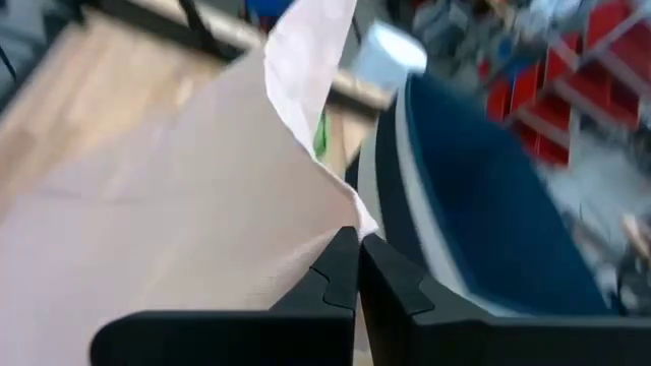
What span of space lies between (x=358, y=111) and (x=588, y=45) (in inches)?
85.12

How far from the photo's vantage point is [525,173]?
1.818ft

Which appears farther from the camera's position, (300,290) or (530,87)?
(530,87)

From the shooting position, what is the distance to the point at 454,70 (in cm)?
289.6

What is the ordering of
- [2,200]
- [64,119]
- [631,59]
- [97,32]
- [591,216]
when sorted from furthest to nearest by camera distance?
[591,216]
[631,59]
[97,32]
[64,119]
[2,200]

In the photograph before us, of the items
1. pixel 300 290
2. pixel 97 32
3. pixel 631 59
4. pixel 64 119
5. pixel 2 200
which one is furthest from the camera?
pixel 631 59

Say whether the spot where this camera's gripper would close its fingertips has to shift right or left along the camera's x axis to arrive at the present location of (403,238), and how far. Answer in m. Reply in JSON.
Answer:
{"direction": "right", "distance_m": 0.074}

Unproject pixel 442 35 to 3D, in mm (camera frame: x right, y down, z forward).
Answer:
(985, -1268, 2790)

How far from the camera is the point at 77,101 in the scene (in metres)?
0.47

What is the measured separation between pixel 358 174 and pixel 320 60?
12.59 inches

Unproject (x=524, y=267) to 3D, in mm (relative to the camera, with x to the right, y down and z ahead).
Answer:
(305, 130, 506)

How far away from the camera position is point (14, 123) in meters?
0.41

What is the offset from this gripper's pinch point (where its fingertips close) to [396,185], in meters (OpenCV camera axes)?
(0.073, -0.017, 0.289)

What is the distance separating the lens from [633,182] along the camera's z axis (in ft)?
8.80

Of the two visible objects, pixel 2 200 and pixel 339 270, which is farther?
pixel 2 200

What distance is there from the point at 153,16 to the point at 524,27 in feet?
8.94

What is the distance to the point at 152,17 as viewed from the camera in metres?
0.62

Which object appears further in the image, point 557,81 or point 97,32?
point 557,81

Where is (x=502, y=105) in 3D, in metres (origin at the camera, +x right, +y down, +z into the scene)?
(1.331, -0.597, 2.484)

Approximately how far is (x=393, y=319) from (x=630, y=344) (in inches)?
1.56

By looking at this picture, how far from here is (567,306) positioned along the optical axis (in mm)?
427

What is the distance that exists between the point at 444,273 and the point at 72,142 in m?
0.48

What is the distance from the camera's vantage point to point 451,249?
1.028ft

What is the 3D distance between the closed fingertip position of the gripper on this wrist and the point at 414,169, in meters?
0.27

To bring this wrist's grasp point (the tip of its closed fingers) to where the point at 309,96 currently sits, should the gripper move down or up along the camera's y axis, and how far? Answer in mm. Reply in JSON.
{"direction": "up", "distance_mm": 75}

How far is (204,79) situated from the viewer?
2.078 feet

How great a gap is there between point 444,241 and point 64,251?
358 millimetres
